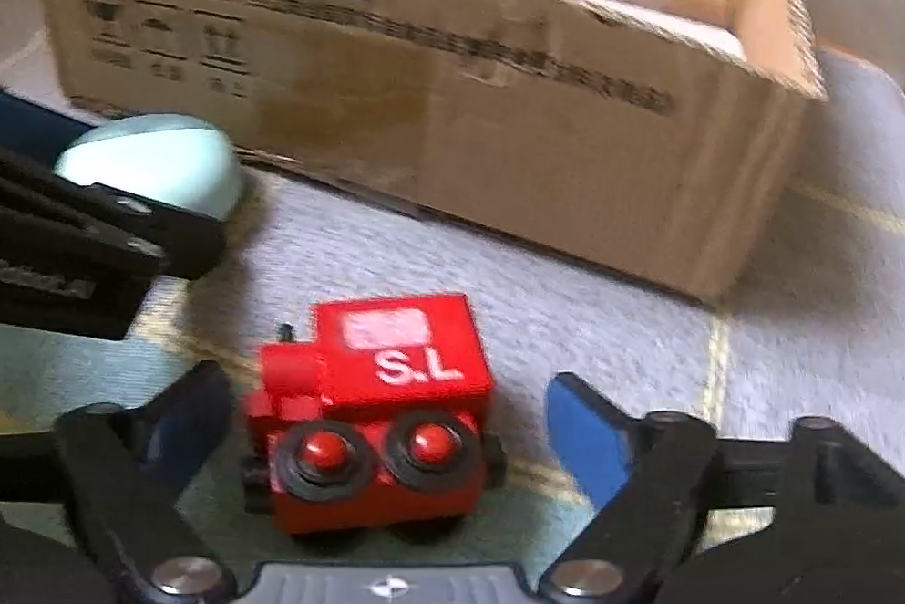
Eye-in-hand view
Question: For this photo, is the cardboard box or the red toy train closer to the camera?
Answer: the red toy train

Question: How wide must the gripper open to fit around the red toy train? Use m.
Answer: approximately 0.046 m

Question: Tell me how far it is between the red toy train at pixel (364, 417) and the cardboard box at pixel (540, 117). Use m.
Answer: approximately 0.087 m

